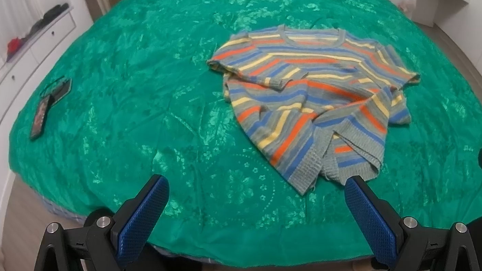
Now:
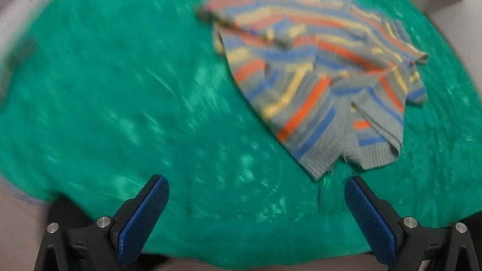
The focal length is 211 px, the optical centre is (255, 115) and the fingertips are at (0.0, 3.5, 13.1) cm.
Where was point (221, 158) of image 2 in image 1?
[229, 180]
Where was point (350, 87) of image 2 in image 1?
[333, 118]
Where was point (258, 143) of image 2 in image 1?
[257, 168]
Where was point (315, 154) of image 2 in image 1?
[299, 174]
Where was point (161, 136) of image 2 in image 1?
[183, 164]
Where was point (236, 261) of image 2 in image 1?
[239, 260]
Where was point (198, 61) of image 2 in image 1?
[211, 105]
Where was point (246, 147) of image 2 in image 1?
[247, 172]
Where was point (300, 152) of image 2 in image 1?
[287, 174]
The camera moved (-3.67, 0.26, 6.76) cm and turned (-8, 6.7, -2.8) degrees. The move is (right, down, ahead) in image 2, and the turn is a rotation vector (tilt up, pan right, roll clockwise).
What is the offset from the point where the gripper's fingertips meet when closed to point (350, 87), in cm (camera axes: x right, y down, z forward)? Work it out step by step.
Same point in image 1: (333, 118)
Lens distortion: too large to triangulate
Depth by eye ≈ 26.4 cm
Right of the camera ≈ 12.9 cm
Down from the camera ≈ -3.9 cm
From the fingertips = (right, down, depth) - fingertips = (12.9, -3.9, 26.4) - (0.0, 3.5, 13.1) = (12.9, -7.4, 13.3) cm
Between the fingers? no
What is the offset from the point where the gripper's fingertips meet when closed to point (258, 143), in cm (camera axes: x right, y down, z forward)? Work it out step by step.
Same point in image 1: (257, 168)
Lens distortion: small
Without the rotation = (257, 168) rotated by (8, -6.7, 2.8) degrees = (231, 137)
Disparity in x = 231 - 258 = -27 px
Pixels from centre = 231 - 255 = -24 px
Depth = (focal length * move right - pixels from centre * move ahead) / disparity = (211 * (-3.67) - (-24) * 6.76) / (-27) = (-774.37 - (-162.24)) / (-27) = -612.13 / (-27) = 22.7 cm
Right of the camera = (x - centre x) * depth / focal length = (258 - 255) * 22.7 / 211 = 0.3 cm
Down from the camera = (y - centre y) * depth / focal length = (143 - 115) * 22.7 / 211 = 3.0 cm
From the fingertips = (right, down, depth) - fingertips = (0.3, 3.0, 22.7) - (0.0, 3.5, 13.1) = (0.3, -0.5, 9.6) cm
Between the fingers? no
